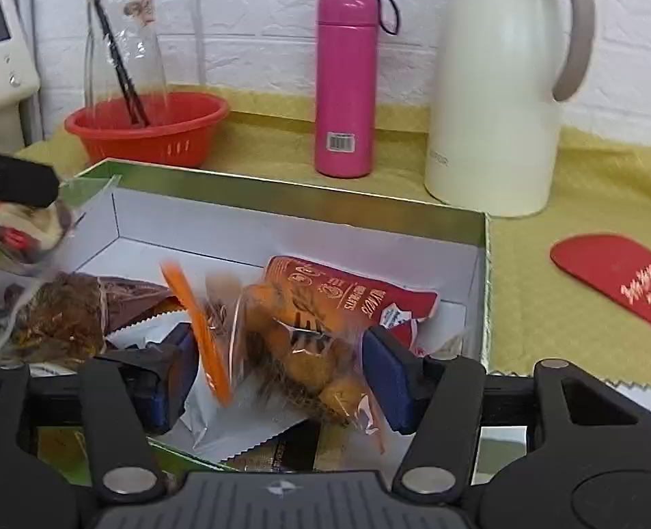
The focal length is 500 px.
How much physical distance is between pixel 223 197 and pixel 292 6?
31.0 cm

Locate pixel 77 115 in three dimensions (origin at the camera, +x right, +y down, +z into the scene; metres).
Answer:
(-0.281, -0.165, 0.512)

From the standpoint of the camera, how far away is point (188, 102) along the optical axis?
57.7 cm

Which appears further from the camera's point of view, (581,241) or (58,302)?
(581,241)

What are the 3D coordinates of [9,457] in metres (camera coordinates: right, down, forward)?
(-0.041, 0.027, 0.055)

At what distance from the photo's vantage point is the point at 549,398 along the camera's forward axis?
80 millimetres

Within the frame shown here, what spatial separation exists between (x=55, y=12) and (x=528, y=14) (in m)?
0.630

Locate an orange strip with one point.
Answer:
(204,331)

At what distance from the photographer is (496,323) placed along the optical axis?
320 millimetres

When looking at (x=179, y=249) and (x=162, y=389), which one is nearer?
(x=162, y=389)

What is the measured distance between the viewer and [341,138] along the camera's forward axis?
1.668ft

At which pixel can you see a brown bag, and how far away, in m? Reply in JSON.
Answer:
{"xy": [85, 310], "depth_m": 0.219}

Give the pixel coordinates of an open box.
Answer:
[477,283]

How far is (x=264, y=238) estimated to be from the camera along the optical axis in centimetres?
34.7

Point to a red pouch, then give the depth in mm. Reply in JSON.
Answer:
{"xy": [351, 296], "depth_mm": 280}

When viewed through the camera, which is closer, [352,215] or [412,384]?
[412,384]

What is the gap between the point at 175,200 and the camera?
1.166ft

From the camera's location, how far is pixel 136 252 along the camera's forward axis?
376 millimetres

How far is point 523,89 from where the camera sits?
15.69 inches

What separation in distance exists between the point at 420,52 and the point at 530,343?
1.167 ft

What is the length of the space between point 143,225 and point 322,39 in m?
0.258
